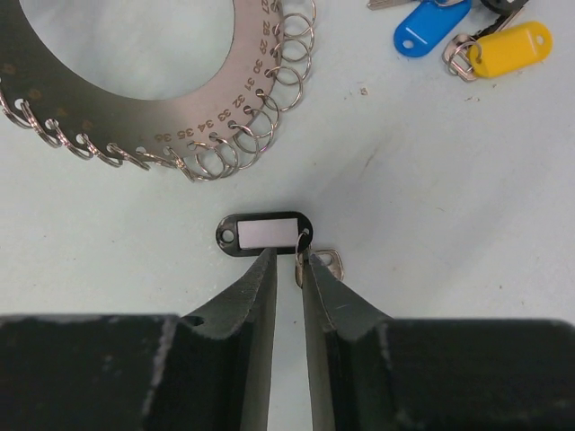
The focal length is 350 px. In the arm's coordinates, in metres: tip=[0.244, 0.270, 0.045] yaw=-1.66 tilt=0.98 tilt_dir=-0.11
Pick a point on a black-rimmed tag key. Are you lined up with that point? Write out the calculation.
Black-rimmed tag key: at (244, 235)
Where the gripper would land if lowered vertically: (288, 256)
Error right in the image ~ -0.021 m
Error up in the image ~ 0.011 m
Image right, in the arm's axes = (cos(yaw), sin(yaw)) = (cos(-1.66), sin(-1.66)) = (-0.089, -0.996)
Image up, in the arm's axes = (-sin(yaw), cos(yaw)) = (0.996, -0.089)
Move = error right * image right + error up * image up = -0.021 * (-0.089, -0.996) + 0.011 * (0.996, -0.089) = (0.013, 0.020) m
Goal = tip + move = (0.244, 0.270) + (0.013, 0.020) = (0.257, 0.290) m
Length of the move = sqrt(0.013**2 + 0.020**2) = 0.024 m
Lined up (within 0.02 m)? 0.024 >= 0.02, so no
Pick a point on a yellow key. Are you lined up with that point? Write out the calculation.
Yellow key: at (501, 53)
Where the gripper would land if lowered vertically: (288, 256)
Error right in the image ~ 0.112 m
Error up in the image ~ 0.104 m
Image right, in the arm's axes = (cos(yaw), sin(yaw)) = (cos(-1.66), sin(-1.66)) = (-0.089, -0.996)
Image up, in the arm's axes = (-sin(yaw), cos(yaw)) = (0.996, -0.089)
Move = error right * image right + error up * image up = 0.112 * (-0.089, -0.996) + 0.104 * (0.996, -0.089) = (0.094, -0.121) m
Goal = tip + move = (0.244, 0.270) + (0.094, -0.121) = (0.338, 0.149) m
Length of the move = sqrt(0.094**2 + (-0.121)**2) = 0.153 m
Lined up (within 0.02 m)? 0.153 >= 0.02, so no
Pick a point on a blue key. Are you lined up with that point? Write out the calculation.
Blue key: at (429, 22)
Where the gripper would land if lowered vertically: (288, 256)
Error right in the image ~ 0.075 m
Error up in the image ~ 0.120 m
Image right, in the arm's axes = (cos(yaw), sin(yaw)) = (cos(-1.66), sin(-1.66)) = (-0.089, -0.996)
Image up, in the arm's axes = (-sin(yaw), cos(yaw)) = (0.996, -0.089)
Move = error right * image right + error up * image up = 0.075 * (-0.089, -0.996) + 0.120 * (0.996, -0.089) = (0.113, -0.085) m
Goal = tip + move = (0.244, 0.270) + (0.113, -0.085) = (0.357, 0.185) m
Length of the move = sqrt(0.113**2 + (-0.085)**2) = 0.141 m
Lined up (within 0.02 m)? 0.141 >= 0.02, so no
